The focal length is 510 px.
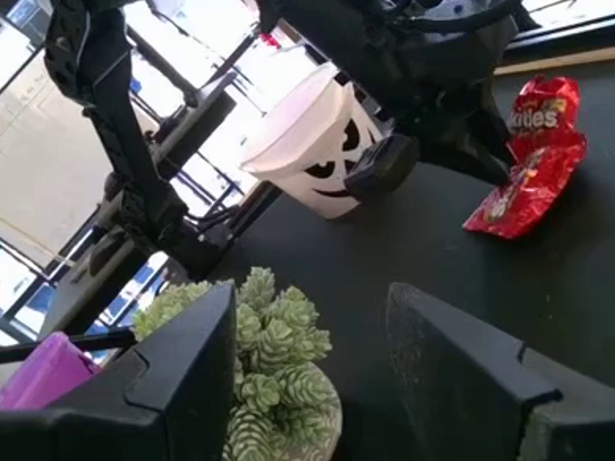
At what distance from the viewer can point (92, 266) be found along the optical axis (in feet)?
4.033

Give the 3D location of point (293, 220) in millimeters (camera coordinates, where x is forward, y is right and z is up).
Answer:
(656, -19, 13)

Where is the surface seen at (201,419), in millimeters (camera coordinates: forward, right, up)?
(74, -15, -27)

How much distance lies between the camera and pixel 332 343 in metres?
0.418

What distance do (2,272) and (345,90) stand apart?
145.12 inches

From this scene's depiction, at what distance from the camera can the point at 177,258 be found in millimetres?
733

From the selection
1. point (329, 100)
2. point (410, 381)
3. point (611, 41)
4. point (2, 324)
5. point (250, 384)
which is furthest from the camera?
point (2, 324)

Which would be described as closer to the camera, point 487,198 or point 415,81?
point 415,81

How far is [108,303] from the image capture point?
3.775ft

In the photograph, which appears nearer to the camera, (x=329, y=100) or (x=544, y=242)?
(x=544, y=242)

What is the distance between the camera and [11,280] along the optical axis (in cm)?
348.6

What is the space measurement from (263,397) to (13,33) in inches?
153.92

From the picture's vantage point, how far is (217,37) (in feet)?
10.640

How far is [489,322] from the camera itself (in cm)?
31.7

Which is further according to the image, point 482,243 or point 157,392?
point 482,243

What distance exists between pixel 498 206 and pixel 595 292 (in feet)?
0.327

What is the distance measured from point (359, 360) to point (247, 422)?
13.6 centimetres

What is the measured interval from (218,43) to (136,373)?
345.6 cm

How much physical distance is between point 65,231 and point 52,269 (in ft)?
0.909

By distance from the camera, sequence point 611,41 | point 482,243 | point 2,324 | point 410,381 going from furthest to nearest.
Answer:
point 2,324
point 611,41
point 482,243
point 410,381

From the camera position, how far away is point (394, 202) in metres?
0.499

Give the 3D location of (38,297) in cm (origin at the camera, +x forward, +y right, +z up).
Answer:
(354.5, -192.3, -48.1)

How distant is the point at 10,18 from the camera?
10.823 ft
